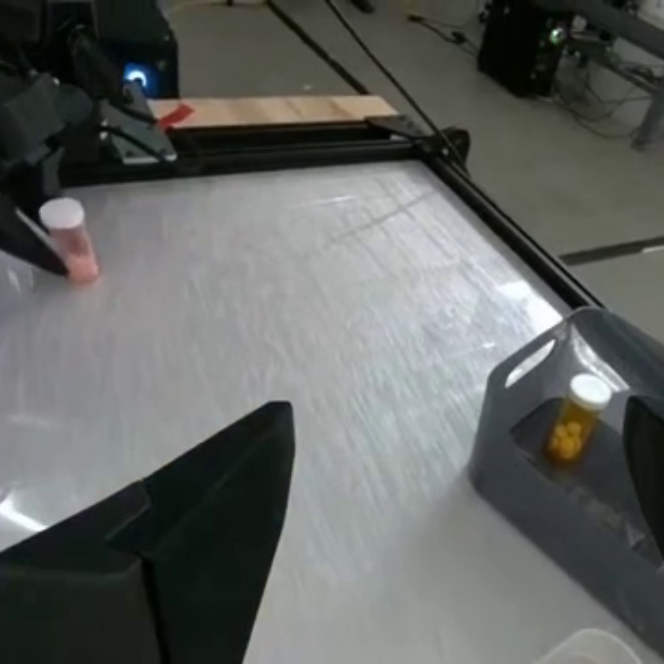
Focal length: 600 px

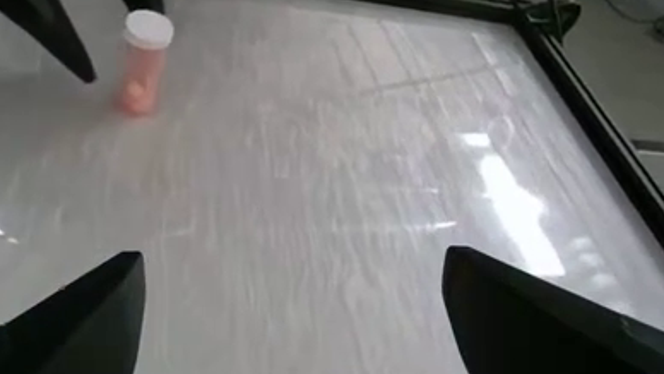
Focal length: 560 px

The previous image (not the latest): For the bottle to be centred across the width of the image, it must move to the right.
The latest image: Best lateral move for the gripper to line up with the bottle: left.
